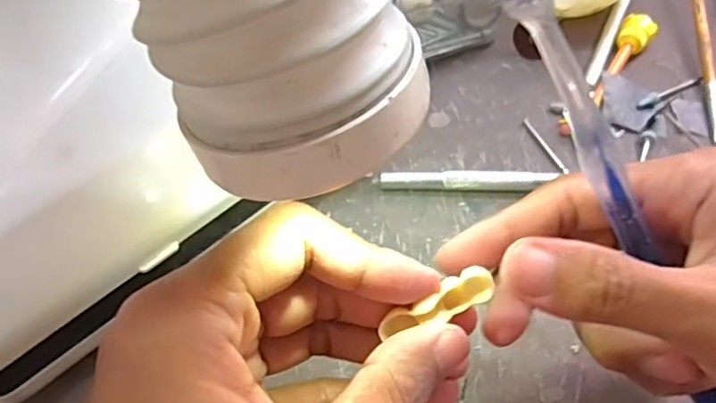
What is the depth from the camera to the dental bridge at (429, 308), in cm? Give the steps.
Edges: (378, 334), (492, 276)
Actual size parallel to the image plane ≈ 3.6 cm
Size in the image = √((492 − 378)² + (334 − 276)²) = 128 px
Focal length ≈ 620 px
Depth = focal length × actual size ÷ size in the image = 620 × 3.6 ÷ 128 = 17.4 cm
